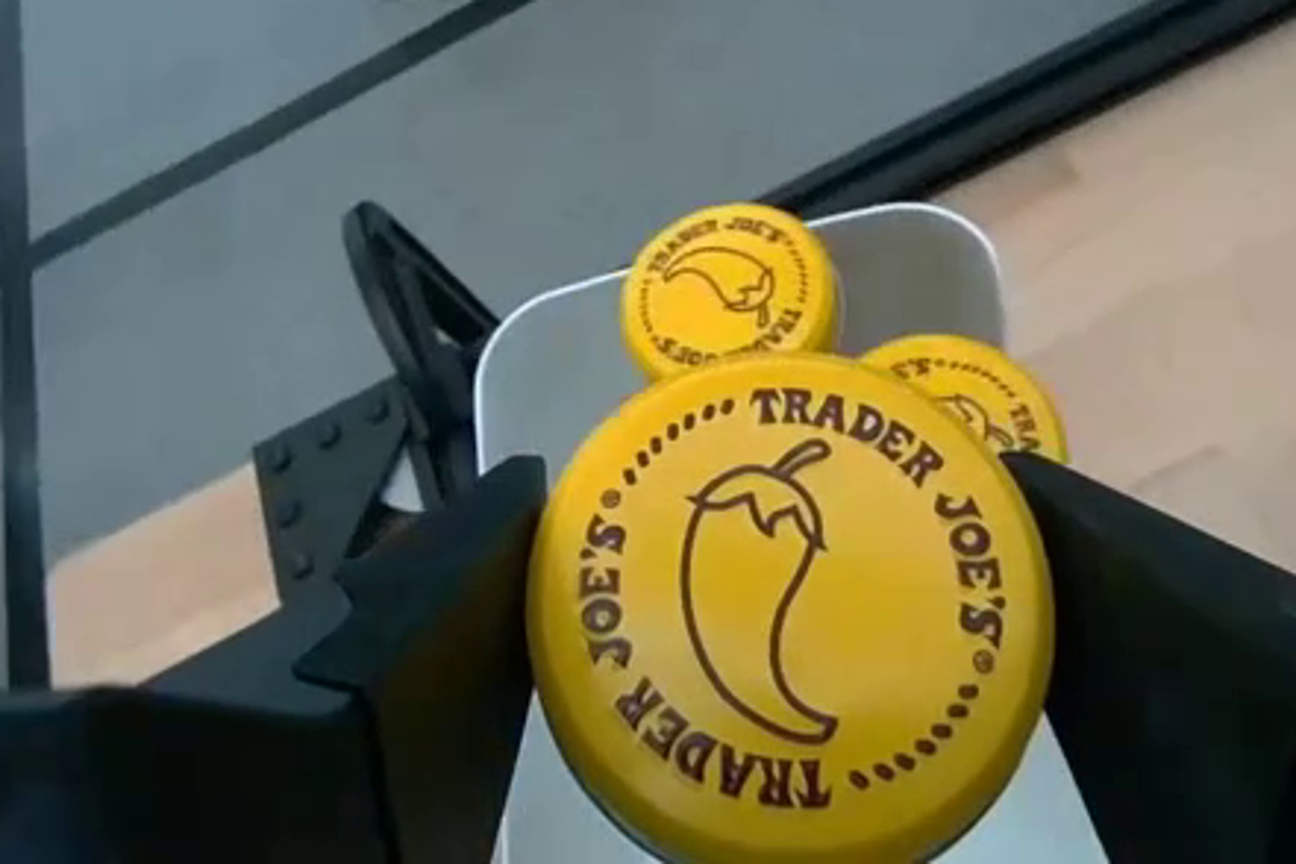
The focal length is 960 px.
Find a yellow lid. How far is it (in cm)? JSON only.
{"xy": [789, 612], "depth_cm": 8.3}
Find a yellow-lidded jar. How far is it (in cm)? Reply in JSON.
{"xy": [965, 368], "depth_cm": 18.1}
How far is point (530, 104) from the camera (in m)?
1.489
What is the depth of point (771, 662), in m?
0.081
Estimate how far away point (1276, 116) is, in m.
0.301
